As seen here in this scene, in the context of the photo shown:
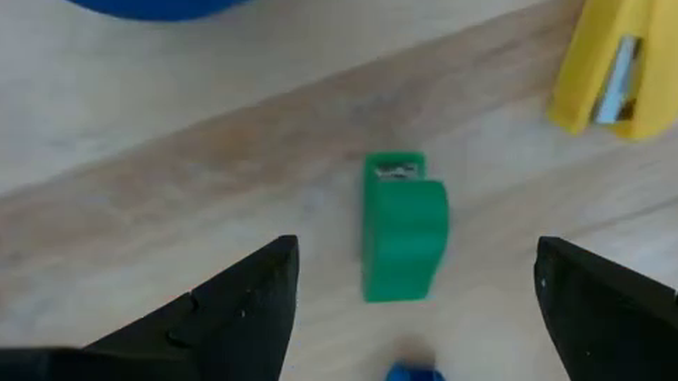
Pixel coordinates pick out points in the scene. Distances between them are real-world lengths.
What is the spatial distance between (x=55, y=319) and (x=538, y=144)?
141 millimetres

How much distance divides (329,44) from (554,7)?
2.11 inches

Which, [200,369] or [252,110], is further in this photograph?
[252,110]

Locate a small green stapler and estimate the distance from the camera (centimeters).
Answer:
(403,225), 10.5 centimeters

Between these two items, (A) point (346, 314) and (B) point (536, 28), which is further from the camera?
(A) point (346, 314)

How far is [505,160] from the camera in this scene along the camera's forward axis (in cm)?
11.9

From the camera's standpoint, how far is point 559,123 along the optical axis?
112 millimetres

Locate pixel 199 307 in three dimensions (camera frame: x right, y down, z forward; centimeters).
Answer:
(-2.2, 1.8, 7.3)

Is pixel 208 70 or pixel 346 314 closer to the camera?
pixel 208 70

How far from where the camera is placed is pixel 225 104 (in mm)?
108

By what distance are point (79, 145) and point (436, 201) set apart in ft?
0.279

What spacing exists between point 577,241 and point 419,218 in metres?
0.060

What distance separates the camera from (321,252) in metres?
0.129

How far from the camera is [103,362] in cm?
4.4

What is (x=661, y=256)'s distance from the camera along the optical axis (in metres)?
0.138

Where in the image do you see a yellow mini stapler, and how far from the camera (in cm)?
(622, 49), 10.3 cm

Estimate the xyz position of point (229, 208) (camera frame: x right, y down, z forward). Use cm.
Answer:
(-2.8, 0.5, 12.1)

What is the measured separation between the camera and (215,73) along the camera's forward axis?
0.105 metres

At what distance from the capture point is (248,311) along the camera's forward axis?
0.253 ft
